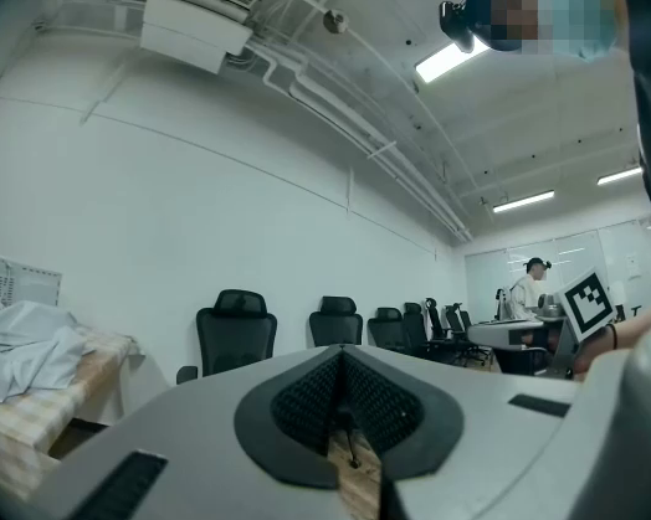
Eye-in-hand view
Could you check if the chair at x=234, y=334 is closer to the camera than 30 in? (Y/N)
N
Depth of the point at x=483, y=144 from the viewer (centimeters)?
229.4
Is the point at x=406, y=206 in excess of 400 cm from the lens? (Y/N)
N
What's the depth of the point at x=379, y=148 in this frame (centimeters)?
184.1
